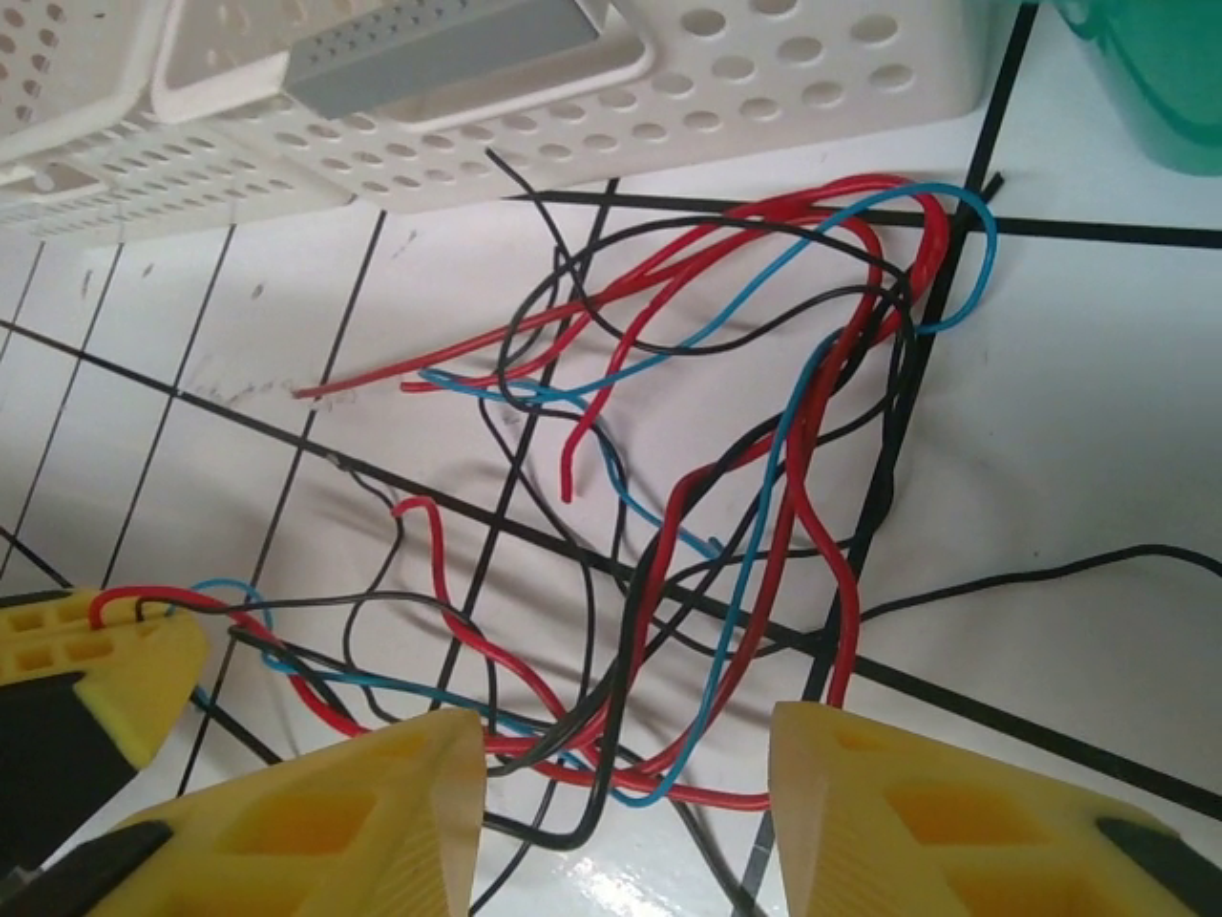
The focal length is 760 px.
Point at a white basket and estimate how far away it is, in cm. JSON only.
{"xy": [728, 77], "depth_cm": 16.3}
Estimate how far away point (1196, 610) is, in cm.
13.2
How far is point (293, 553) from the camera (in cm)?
26.3
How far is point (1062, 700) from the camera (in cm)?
13.9
